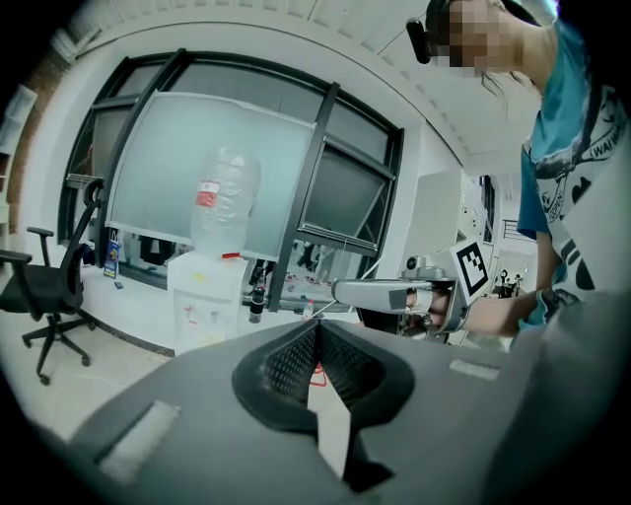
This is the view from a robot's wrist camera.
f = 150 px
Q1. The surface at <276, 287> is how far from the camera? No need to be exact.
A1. approximately 112 cm

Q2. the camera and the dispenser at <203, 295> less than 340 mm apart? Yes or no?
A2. no

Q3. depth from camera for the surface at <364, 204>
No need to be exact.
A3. approximately 148 cm

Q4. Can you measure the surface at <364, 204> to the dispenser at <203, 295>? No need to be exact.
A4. approximately 151 cm

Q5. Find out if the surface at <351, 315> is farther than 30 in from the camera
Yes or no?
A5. yes

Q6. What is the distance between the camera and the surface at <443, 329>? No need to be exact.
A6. approximately 12 cm

